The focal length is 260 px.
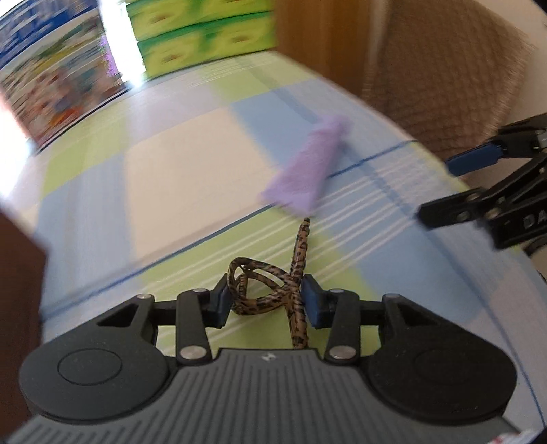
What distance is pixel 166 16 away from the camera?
1.021 feet

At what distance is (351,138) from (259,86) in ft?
0.536

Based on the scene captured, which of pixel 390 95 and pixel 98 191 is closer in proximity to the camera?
pixel 98 191

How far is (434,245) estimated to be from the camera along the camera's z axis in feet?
0.569

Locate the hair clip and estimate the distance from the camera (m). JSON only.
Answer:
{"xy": [274, 290], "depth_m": 0.146}

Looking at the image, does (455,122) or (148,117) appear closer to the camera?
(148,117)

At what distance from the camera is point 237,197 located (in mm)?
213

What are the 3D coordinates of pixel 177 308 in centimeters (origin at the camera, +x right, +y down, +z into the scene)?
(-3.3, 3.3, 8.5)

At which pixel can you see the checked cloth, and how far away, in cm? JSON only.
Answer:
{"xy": [191, 191], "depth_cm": 22.1}

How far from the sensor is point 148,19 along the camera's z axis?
30.3 centimetres

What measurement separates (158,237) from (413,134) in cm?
72.8

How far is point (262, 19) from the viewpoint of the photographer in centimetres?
36.2

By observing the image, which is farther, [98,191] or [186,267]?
[98,191]

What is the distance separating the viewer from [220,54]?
398 millimetres

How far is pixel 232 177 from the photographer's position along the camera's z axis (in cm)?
22.8

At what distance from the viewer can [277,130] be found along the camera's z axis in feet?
0.866

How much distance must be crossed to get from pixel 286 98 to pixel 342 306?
28.7 centimetres

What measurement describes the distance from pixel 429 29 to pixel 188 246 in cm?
71.9

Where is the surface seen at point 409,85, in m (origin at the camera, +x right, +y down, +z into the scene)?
(0.394, -0.371, 0.563)
